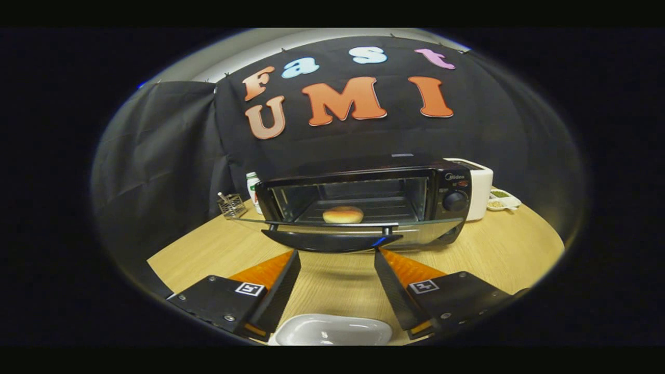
Could you estimate how far pixel 467,169 is from the camera?
[A] 8.5 centimetres
[B] 18.0 centimetres
[C] 38.1 centimetres
B
Could you estimate how far pixel 353,203 is from the camera?
[A] 124.4 centimetres
[B] 43.2 centimetres
[C] 73.3 centimetres
[D] 25.5 centimetres
B
Could you estimate how far pixel 397,194 is from the camera?
[A] 79.1 centimetres
[B] 43.2 centimetres
B
Could you estimate how far pixel 470,237 is from the camera?
[A] 51.6 centimetres
[B] 27.3 centimetres
B
Could you estimate how far pixel 454,89 is from the camera?
[A] 56.0 centimetres
[B] 80.9 centimetres
[C] 116.7 centimetres
[D] 38.8 centimetres
A
Could you estimate how far pixel 308,272 is from the camera?
[A] 18.9 centimetres
[B] 12.8 centimetres
[C] 28.0 centimetres
[D] 41.6 centimetres
C
What distance is pixel 355,114 from the camera at?
[A] 37.2 centimetres
[B] 78.9 centimetres
B
